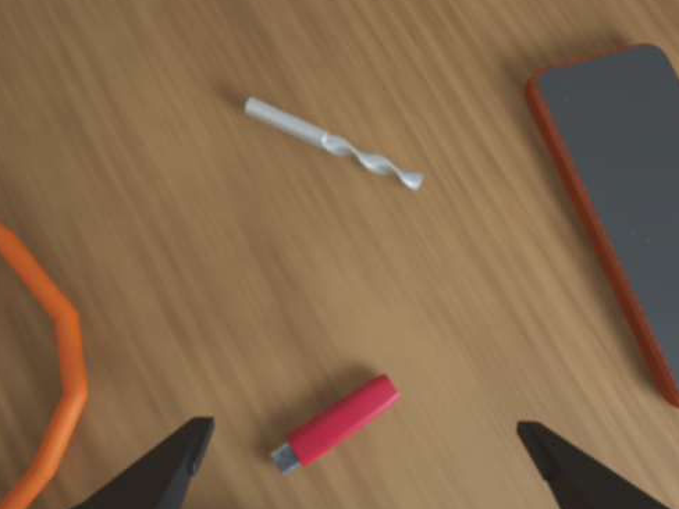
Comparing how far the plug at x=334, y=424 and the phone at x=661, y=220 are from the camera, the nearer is the plug.
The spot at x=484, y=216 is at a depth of eighteen centimetres.
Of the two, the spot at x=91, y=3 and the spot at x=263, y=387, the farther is the spot at x=91, y=3.
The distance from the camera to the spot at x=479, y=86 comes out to nineteen centimetres.
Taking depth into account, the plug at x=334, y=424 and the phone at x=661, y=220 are fifteen centimetres apart.
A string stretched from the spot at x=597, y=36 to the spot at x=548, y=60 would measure three centimetres.
